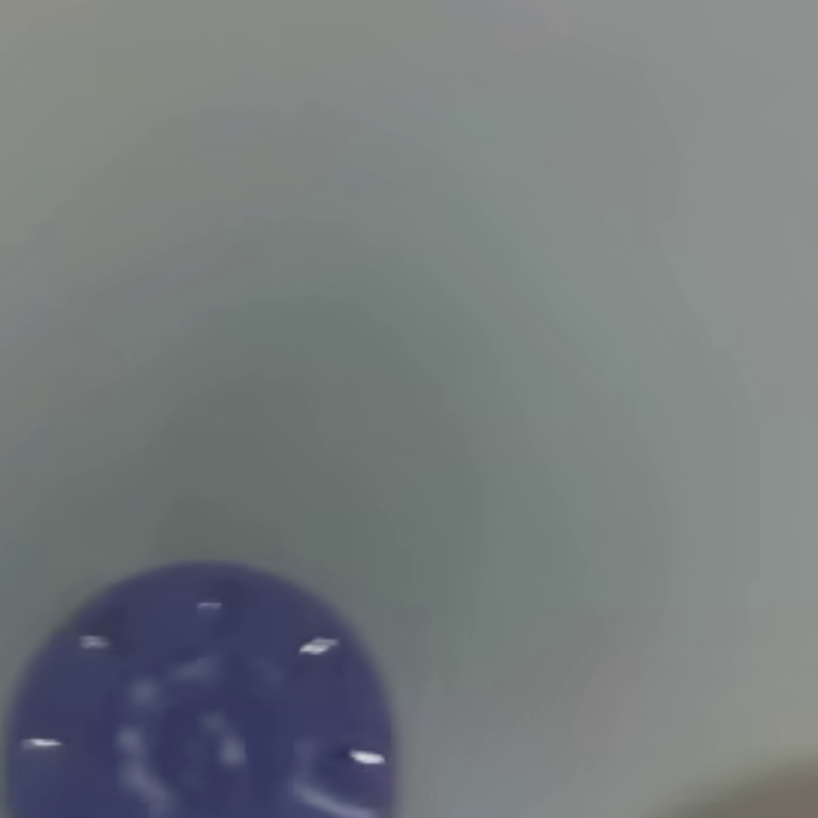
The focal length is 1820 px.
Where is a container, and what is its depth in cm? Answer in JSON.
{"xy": [204, 752], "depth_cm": 34.3}
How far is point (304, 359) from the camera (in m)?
0.426
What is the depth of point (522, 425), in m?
0.417
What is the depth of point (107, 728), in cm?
34.5
